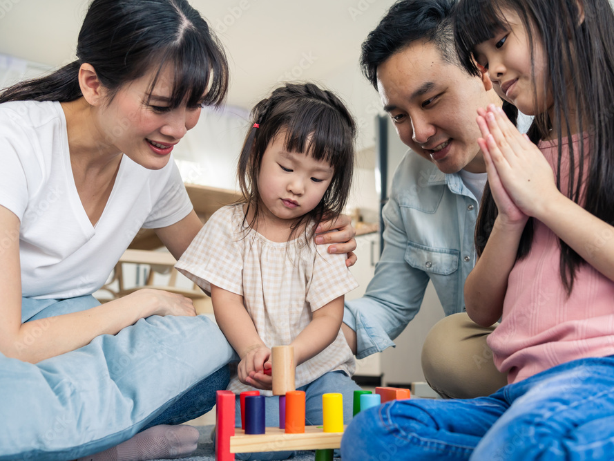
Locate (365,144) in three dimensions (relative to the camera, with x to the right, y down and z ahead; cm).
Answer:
(45, -65, 407)

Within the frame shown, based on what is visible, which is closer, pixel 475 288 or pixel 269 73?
pixel 475 288

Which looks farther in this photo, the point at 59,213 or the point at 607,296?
the point at 59,213

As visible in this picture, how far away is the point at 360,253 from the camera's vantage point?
3605mm

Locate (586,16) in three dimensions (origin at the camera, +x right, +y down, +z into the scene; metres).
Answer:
(0.39, -0.30, 0.74)

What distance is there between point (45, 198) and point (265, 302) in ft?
1.48

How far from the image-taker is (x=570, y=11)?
74cm

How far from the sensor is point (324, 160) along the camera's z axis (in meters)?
1.07

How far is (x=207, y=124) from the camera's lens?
17.4ft

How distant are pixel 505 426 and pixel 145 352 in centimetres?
55

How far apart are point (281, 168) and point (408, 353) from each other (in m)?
1.67

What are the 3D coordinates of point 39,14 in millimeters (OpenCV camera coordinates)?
(-1759, -1424, 3579)

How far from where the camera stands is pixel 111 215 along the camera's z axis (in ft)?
3.55

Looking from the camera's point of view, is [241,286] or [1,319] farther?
[241,286]

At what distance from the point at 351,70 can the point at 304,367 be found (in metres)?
3.40

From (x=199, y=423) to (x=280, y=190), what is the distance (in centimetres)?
93

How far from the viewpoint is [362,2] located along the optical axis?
10.8 feet

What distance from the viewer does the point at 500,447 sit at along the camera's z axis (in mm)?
518

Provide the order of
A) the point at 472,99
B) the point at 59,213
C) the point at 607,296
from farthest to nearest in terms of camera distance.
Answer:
the point at 472,99
the point at 59,213
the point at 607,296

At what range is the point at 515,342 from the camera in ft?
2.38

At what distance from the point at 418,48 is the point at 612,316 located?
2.35 ft

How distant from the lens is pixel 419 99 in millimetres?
1137

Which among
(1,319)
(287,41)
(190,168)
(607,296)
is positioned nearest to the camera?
(607,296)
